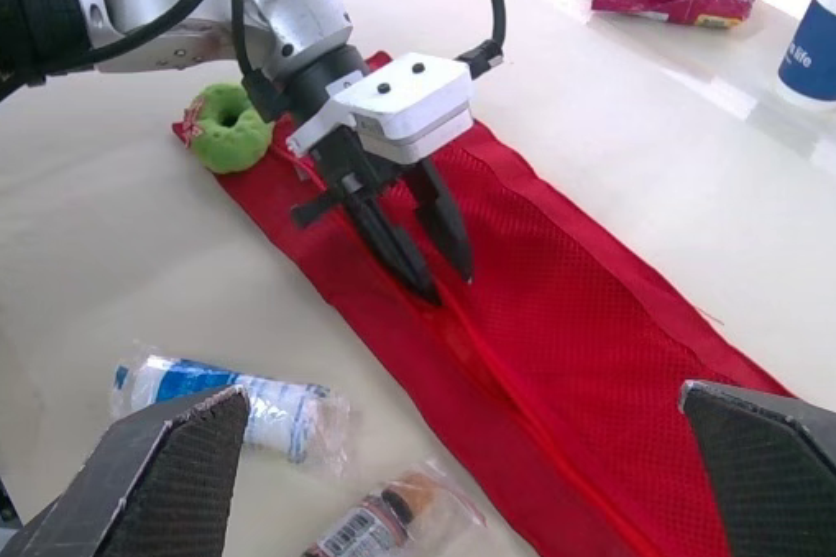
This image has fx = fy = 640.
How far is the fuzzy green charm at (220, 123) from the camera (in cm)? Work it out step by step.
Physical size ≈ 5.7 cm
Endpoints: (199, 97), (254, 164)
Size in the image = sqrt((254 - 199)^2 + (164 - 97)^2) = 87 px
Depth = focal length * physical size / size in the image = 640 * 5.7 / 87 = 41.9 cm
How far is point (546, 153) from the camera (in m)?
0.471
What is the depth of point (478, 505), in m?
0.300
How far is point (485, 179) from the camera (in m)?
0.423
